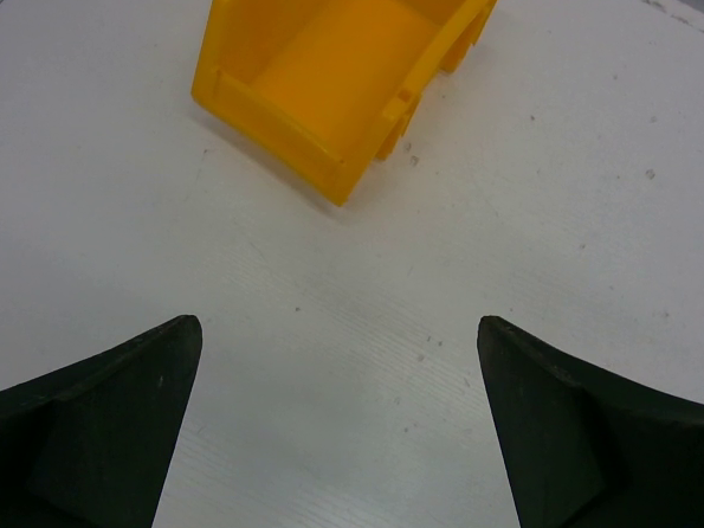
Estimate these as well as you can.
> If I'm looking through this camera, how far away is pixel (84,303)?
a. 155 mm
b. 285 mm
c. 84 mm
b
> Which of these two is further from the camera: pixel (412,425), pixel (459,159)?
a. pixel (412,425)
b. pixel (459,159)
b
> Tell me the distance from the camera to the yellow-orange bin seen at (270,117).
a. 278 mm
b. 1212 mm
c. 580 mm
a
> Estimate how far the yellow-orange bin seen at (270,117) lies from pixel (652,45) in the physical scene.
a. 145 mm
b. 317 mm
b
